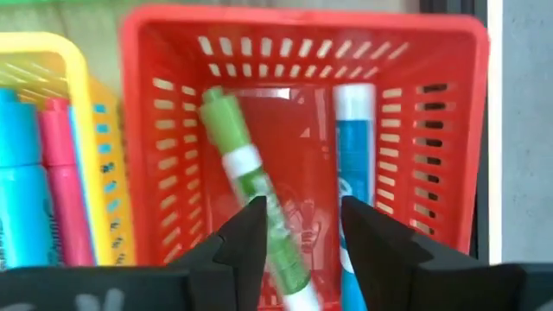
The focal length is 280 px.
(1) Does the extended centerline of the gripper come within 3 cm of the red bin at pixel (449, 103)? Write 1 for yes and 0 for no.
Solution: 0
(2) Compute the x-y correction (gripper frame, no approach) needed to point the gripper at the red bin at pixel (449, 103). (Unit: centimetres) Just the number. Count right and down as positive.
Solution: [5.3, -3.8]
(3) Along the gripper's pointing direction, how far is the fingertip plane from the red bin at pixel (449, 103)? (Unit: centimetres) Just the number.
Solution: 0.7
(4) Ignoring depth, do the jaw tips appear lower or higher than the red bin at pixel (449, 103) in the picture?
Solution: lower
